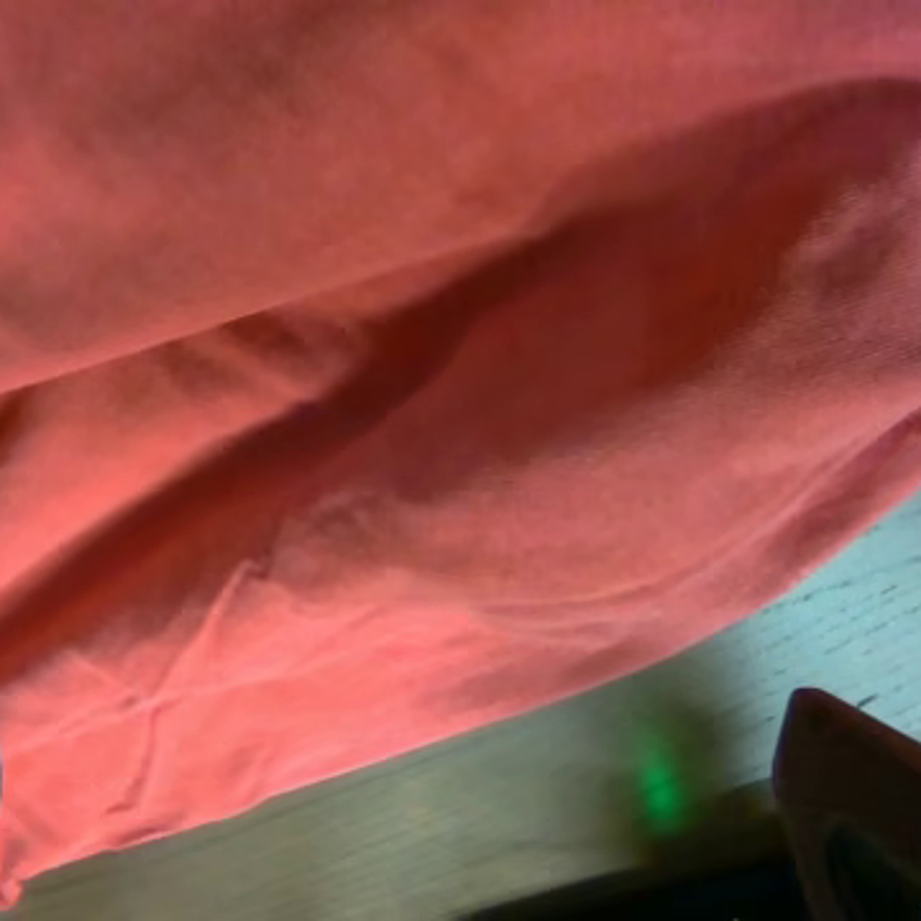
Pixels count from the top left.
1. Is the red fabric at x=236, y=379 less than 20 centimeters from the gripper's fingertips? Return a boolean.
true
